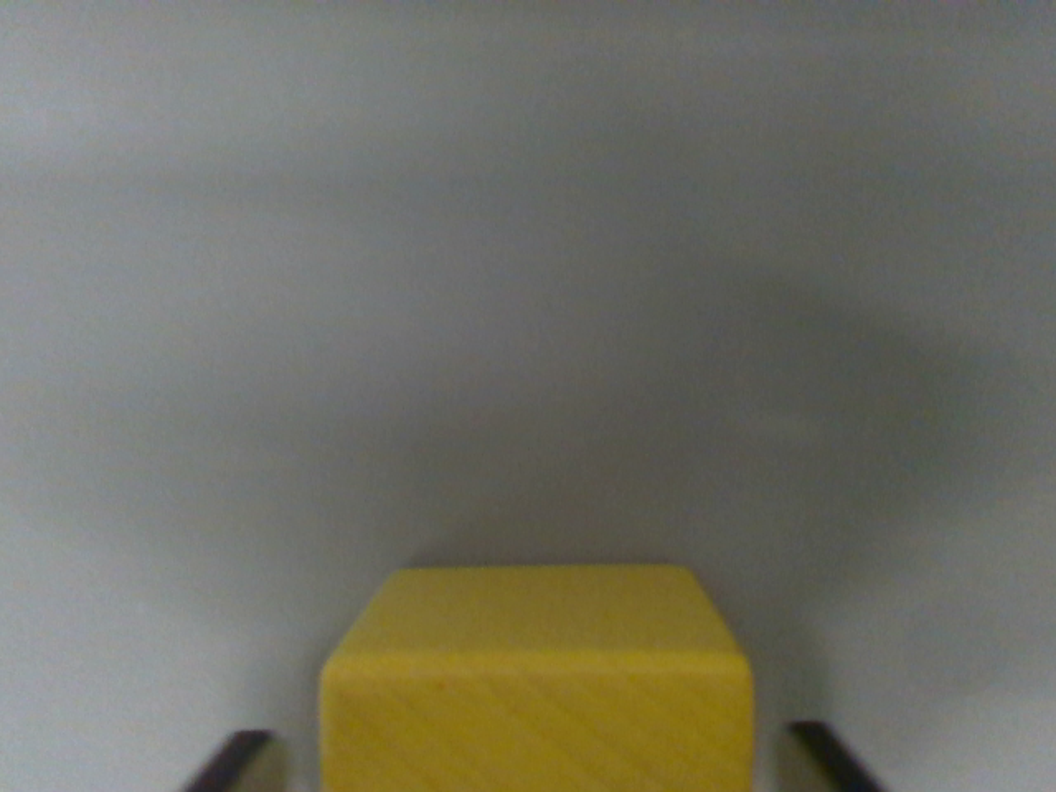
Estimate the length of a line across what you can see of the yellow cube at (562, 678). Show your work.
Real span ≈ 4.2 cm
Endpoints: (322, 678), (749, 678)
Span in the image = 749 - 322 = 427 px
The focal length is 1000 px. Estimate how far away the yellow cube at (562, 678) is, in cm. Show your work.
Depth = focal length * real span / span in the image = 1000 * 4.2 / 427 = 9.8 cm
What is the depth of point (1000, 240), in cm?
14.2
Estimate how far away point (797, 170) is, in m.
0.141
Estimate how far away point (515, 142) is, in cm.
14.0
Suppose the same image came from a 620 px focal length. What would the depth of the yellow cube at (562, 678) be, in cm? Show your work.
Depth = focal length * real span / span in the image = 620 * 4.2 / 427 = 6.1 cm
